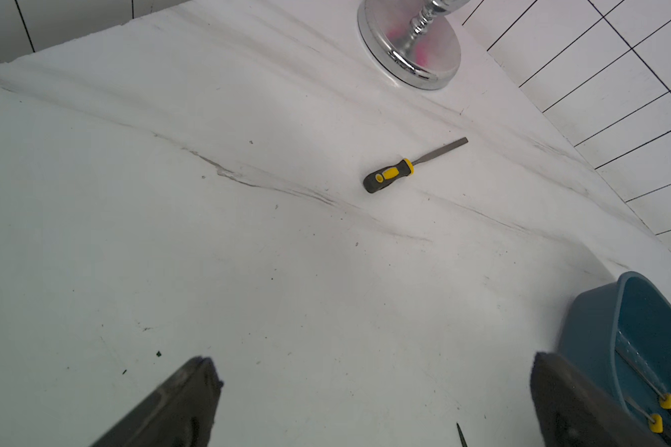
### In the wrist camera image, what side-to-side and up-down translation aligns the tool tip with the chrome stand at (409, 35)? A rough figure will do.
61 millimetres right / 46 millimetres up.

### If the hand keeps moving straight where it points, how far until the fingertips are level with the chrome stand? A rough figure will do.
379 millimetres.

